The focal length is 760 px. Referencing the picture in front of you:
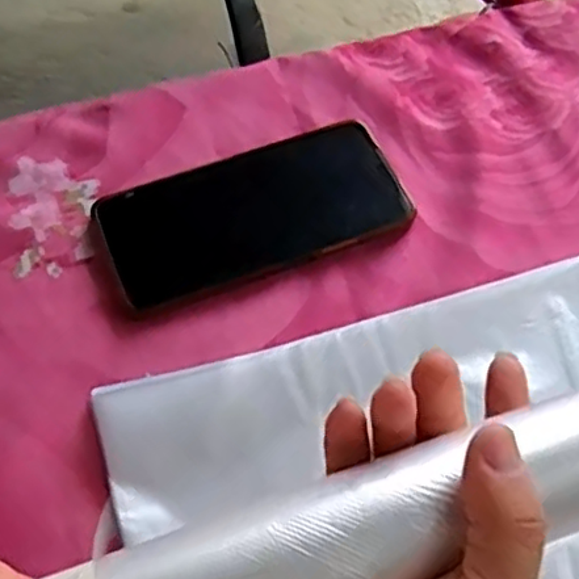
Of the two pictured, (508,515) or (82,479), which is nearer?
(508,515)

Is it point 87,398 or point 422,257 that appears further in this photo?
point 422,257

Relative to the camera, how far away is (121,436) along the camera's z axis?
348mm

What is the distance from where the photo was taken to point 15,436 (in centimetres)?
35.0

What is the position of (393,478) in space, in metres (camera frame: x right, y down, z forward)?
(0.031, 0.056, 0.228)

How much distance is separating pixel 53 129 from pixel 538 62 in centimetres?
29.5

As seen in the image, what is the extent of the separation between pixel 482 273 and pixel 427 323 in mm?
46

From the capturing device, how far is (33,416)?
0.354 metres

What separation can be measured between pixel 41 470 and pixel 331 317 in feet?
0.515

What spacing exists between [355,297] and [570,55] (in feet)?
0.721

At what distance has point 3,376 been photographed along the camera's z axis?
1.215ft

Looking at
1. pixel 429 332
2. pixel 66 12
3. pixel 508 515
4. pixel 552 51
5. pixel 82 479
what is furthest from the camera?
pixel 66 12

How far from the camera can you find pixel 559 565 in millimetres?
329

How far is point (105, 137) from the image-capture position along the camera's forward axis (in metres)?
0.441

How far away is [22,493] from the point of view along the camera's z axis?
13.26 inches

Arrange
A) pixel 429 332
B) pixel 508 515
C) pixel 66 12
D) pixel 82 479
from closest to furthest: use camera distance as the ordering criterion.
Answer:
pixel 508 515 < pixel 82 479 < pixel 429 332 < pixel 66 12

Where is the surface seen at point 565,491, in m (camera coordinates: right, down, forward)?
(0.082, 0.060, 0.230)

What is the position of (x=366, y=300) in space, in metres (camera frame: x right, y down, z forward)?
(0.040, 0.005, 0.394)

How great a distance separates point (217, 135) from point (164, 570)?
0.910ft

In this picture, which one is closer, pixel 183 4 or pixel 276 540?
pixel 276 540

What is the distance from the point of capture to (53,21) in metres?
1.270

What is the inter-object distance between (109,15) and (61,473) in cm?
111.6

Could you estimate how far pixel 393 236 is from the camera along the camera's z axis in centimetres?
40.6
